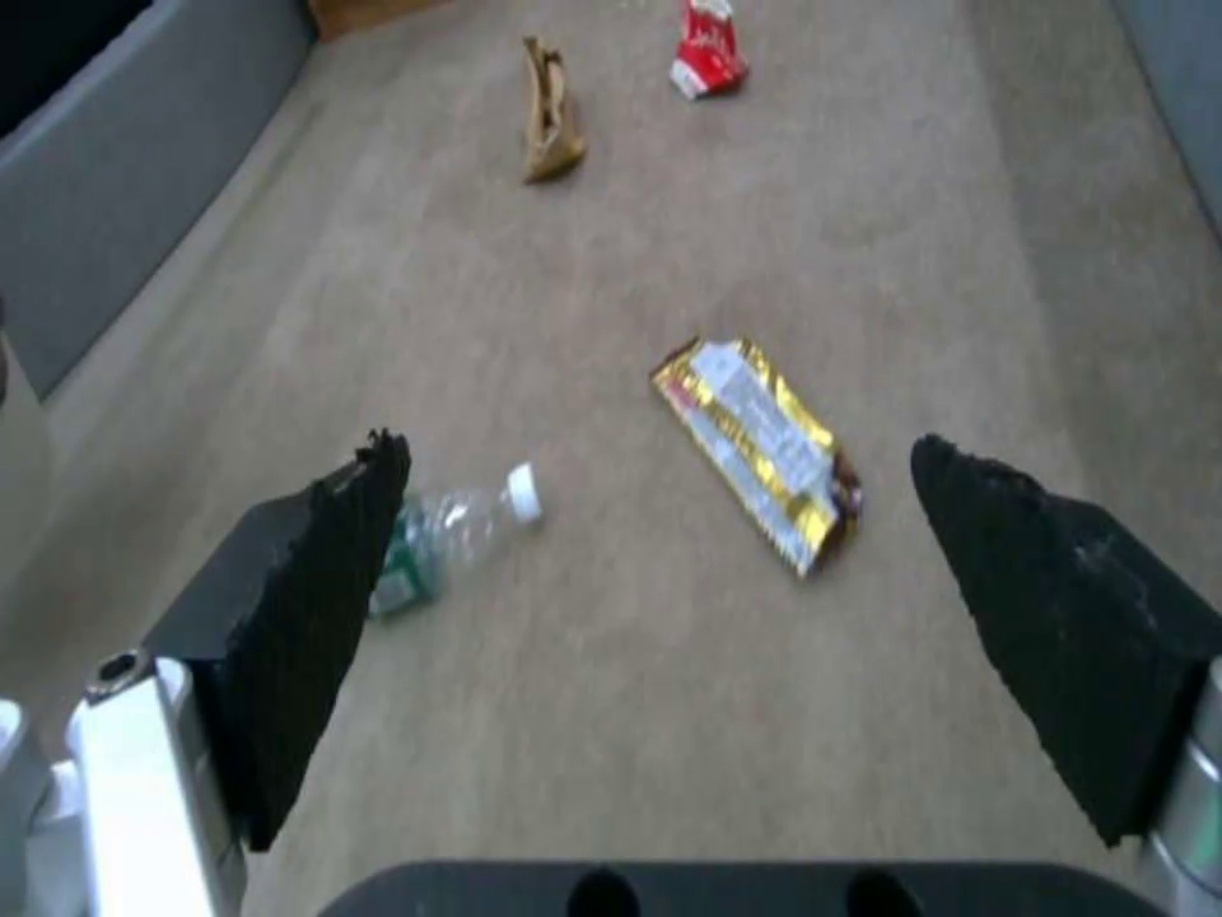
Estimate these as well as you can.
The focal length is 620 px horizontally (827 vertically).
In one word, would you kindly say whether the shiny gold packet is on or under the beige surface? On
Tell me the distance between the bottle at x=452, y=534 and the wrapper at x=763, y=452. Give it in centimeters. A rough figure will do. 23 centimetres
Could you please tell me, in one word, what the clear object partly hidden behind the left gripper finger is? Bottle
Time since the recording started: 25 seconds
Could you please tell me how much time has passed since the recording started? 25 seconds have passed since the recording started.
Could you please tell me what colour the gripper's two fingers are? They are black.
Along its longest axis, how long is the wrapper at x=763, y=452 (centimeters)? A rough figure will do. 18 centimetres
